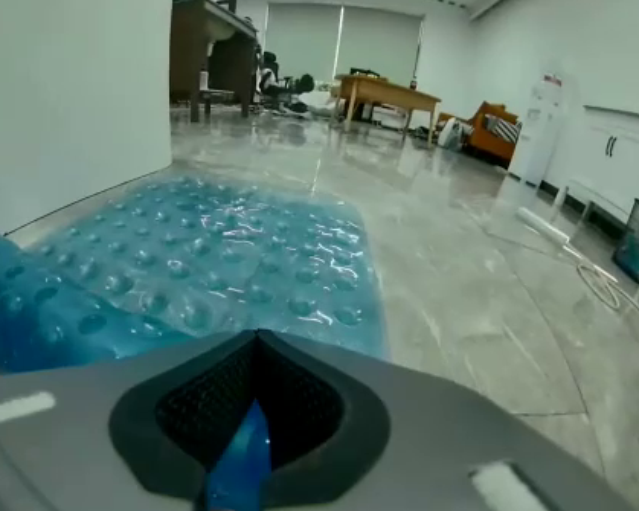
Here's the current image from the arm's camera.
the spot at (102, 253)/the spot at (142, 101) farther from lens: spot at (142, 101)
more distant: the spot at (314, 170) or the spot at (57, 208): spot at (314, 170)
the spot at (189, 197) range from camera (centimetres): 32.9
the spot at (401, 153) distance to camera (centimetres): 126.7
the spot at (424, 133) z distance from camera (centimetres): 332.5
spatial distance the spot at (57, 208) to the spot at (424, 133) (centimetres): 413.8
